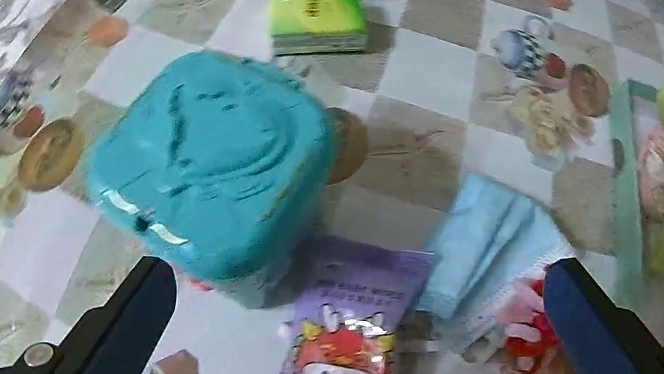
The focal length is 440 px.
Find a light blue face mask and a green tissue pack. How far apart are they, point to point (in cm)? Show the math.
Light blue face mask: at (491, 246), depth ≈ 21.0 cm
Green tissue pack: at (315, 15), depth ≈ 28.0 cm
Difference across the image ≈ 16.4 cm
Depth difference = 28.0 − 21.0 = 7.0 cm
Distance = √(difference across the image² + depth difference²) = √(16.4² + 7.0²) = 17.8 cm
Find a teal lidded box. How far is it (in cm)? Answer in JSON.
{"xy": [207, 167], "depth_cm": 14.2}
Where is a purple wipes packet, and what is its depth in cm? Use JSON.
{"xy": [345, 353], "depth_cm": 17.4}
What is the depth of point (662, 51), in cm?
34.1
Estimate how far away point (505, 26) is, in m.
0.33
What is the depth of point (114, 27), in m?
0.28
